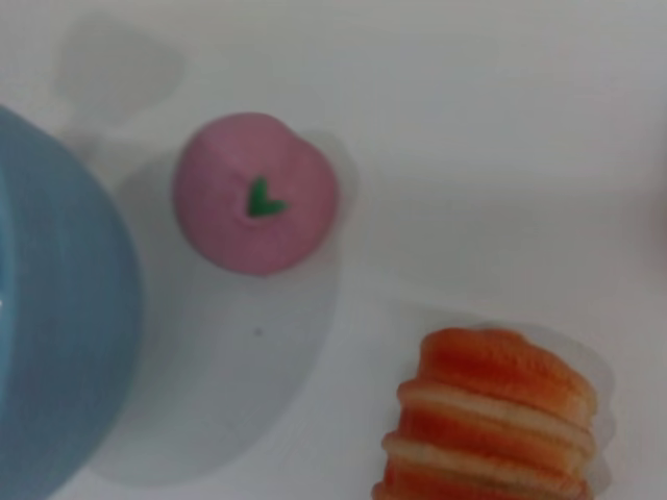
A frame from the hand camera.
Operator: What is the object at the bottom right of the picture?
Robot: It looks like a ridged, golden-brown piece of bread or pastry.
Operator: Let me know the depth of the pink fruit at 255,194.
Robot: The depth is 230 millimetres.
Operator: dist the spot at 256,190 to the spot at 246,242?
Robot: I get 21 millimetres.
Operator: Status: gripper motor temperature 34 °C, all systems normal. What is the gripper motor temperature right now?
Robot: 34 °C
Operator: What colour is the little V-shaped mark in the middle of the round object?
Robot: The little V-shaped mark is green.
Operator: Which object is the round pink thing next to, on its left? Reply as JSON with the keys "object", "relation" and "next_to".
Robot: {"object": "round pink thing", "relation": "to the right of", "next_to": "blue bowl"}
